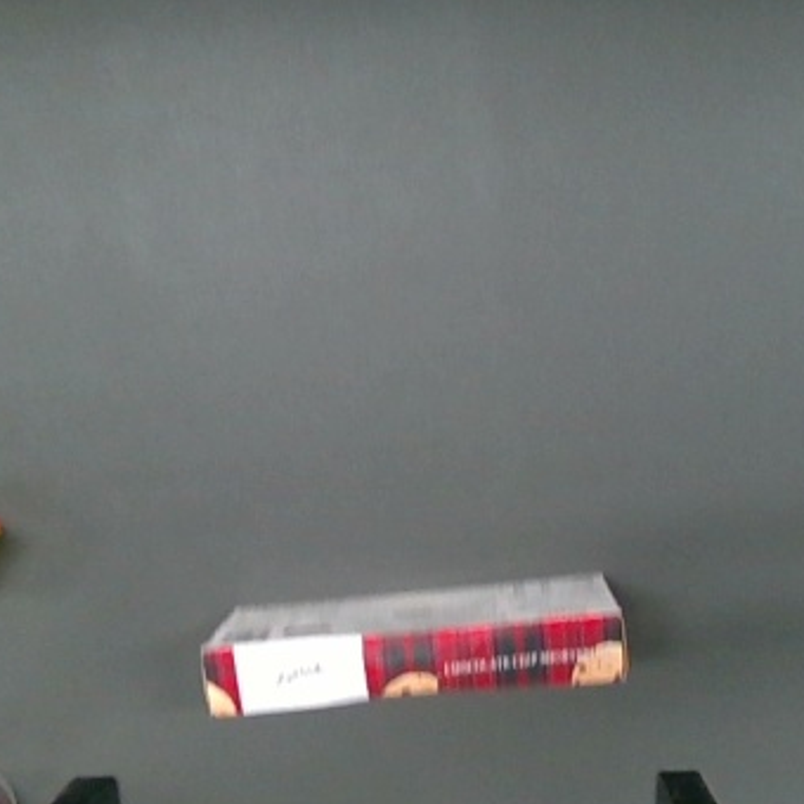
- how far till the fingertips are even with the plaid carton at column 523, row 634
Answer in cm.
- approx. 33 centimeters
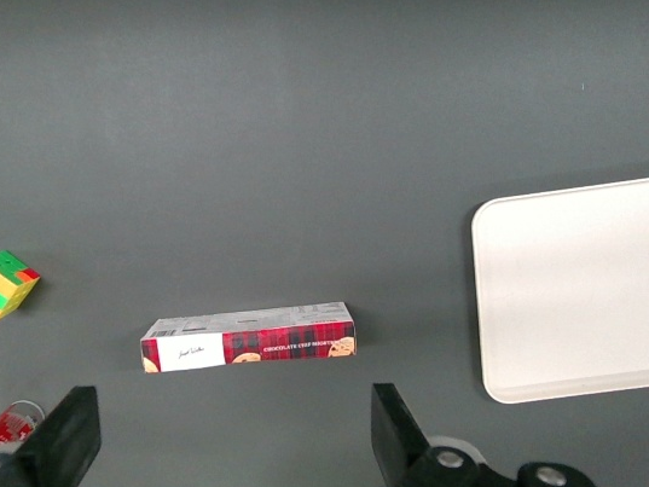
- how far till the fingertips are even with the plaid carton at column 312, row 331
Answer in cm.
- approx. 33 centimeters
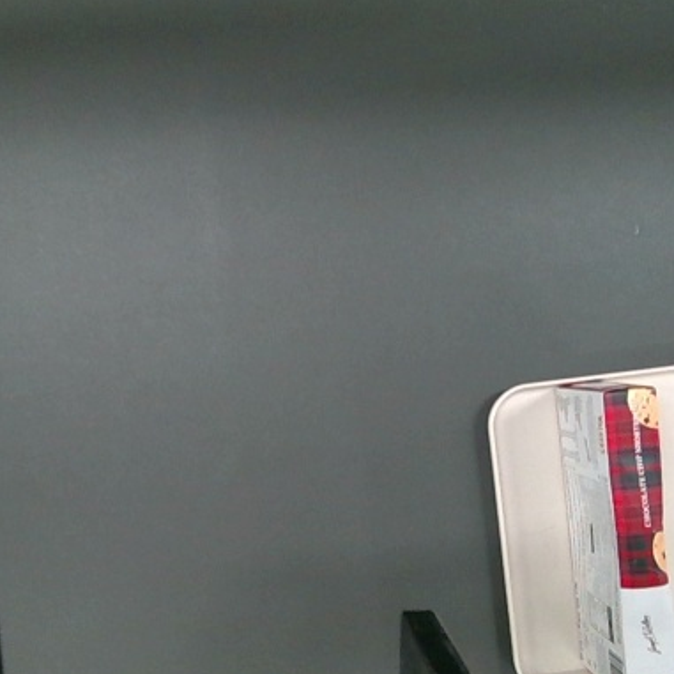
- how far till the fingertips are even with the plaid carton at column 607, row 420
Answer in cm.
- approx. 33 centimeters
